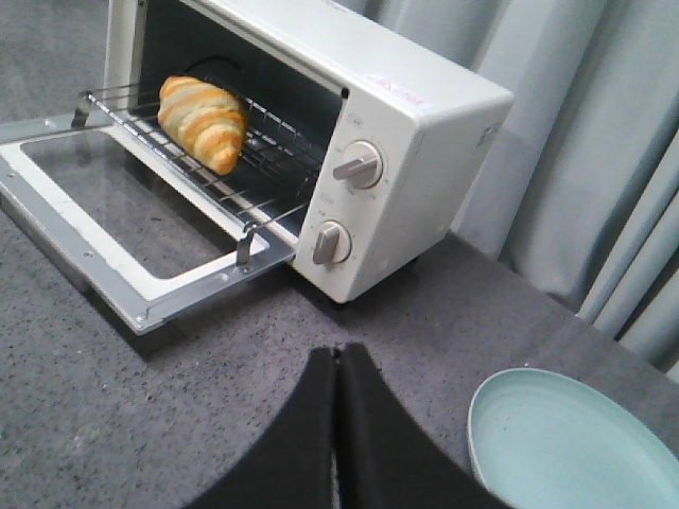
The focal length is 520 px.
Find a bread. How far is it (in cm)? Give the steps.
Location: (202, 116)
Opposite edges: (160, 91), (241, 145)
Size in pixels = sqrt((241 - 160)**2 + (145 - 91)**2) = 97 px
Actual size ~ 9.8 cm
Distance from the camera = focal length * actual size / size in pixels = 520 * 9.8 / 97 = 52.5 cm
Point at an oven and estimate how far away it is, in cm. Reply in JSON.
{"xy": [371, 132], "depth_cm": 39.3}
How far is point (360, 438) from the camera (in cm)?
7.7
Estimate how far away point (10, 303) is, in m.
0.38
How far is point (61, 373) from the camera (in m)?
0.35
